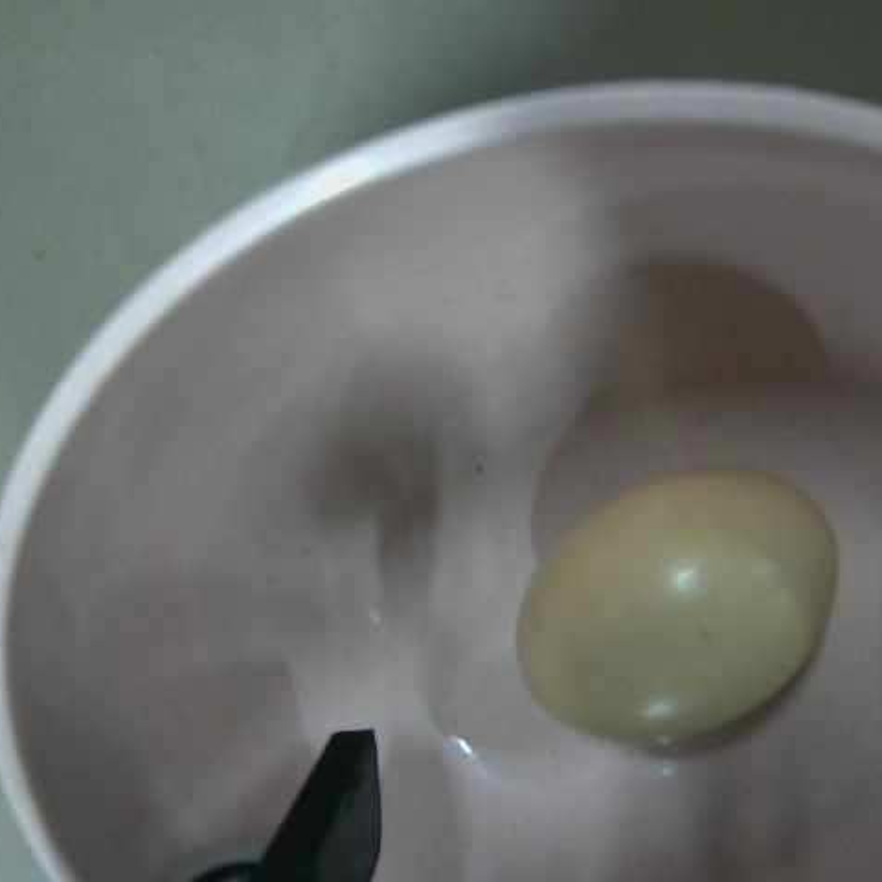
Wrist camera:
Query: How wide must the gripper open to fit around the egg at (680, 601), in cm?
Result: 5.8 cm
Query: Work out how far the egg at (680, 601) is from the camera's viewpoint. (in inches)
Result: 5.3 in
